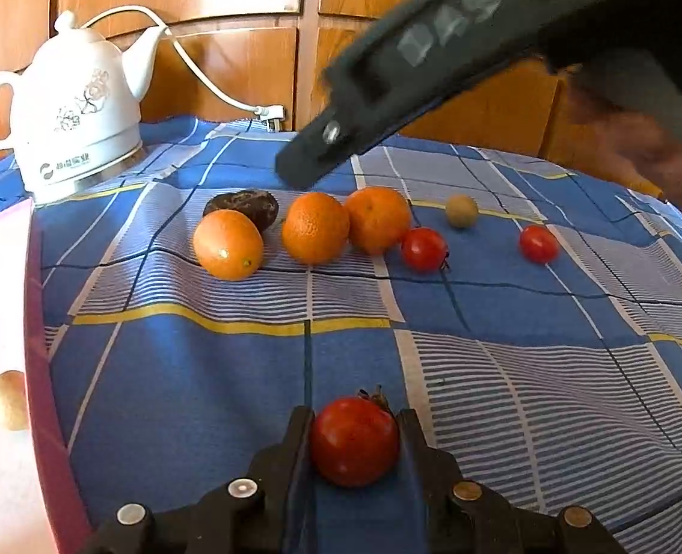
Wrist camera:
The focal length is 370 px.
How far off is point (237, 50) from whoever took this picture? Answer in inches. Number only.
16.2

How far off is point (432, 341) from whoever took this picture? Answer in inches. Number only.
6.3

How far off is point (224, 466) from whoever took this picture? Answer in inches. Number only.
4.1

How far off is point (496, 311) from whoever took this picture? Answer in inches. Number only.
7.4

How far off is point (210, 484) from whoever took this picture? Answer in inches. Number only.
3.8

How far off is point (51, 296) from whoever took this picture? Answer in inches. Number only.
6.5

